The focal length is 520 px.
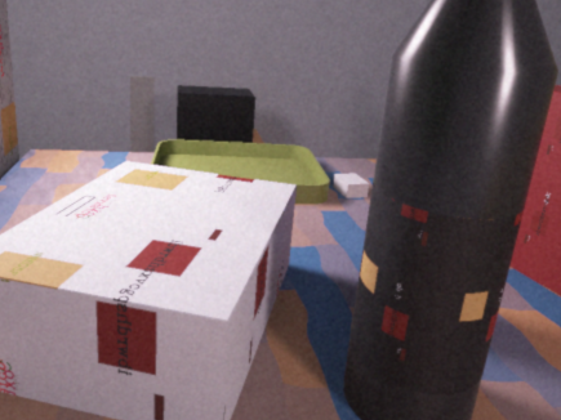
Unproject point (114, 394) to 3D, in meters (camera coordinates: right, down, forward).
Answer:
(-0.103, 0.114, 0.328)

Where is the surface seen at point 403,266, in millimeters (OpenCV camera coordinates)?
(70, 32, 303)

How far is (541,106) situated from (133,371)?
27.2 cm

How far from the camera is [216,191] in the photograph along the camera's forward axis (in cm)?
47.9

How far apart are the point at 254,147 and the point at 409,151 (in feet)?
2.00

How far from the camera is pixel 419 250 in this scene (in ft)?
0.97

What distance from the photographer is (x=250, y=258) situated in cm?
36.3

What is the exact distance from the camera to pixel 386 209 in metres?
0.30

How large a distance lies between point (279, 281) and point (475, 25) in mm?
296

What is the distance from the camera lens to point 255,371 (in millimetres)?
389

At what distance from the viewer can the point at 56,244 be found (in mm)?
357

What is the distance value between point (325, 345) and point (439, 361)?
0.12 meters

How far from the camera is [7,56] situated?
30.22 inches

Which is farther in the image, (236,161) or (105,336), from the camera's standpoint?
(236,161)

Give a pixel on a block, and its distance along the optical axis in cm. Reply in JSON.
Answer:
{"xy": [351, 186], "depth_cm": 74.1}

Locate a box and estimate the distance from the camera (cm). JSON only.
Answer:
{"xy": [129, 296], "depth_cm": 30.5}

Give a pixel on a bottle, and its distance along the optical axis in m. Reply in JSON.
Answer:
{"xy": [450, 187], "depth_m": 0.276}

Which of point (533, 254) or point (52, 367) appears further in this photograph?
point (533, 254)

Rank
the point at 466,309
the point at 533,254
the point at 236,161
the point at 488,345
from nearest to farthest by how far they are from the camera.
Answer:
the point at 466,309, the point at 488,345, the point at 533,254, the point at 236,161

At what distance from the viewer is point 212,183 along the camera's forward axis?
49.7 cm
